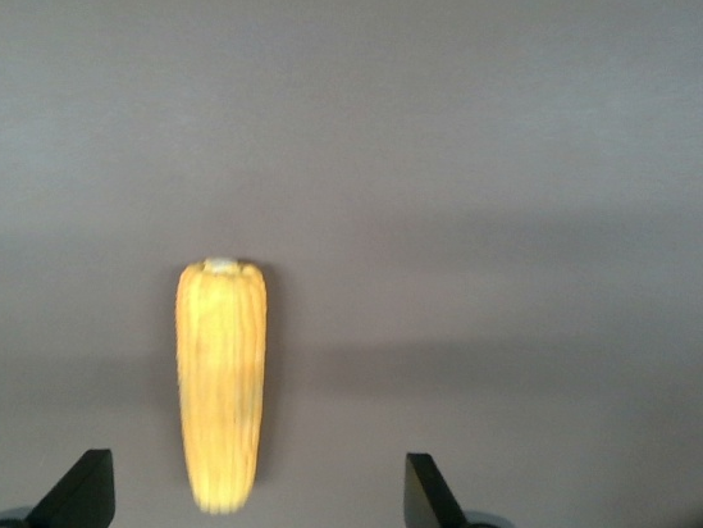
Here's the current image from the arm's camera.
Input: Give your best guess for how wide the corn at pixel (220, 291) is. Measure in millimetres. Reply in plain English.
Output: I'd say 47mm.
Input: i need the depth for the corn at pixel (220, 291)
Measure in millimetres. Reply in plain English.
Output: Maybe 267mm.
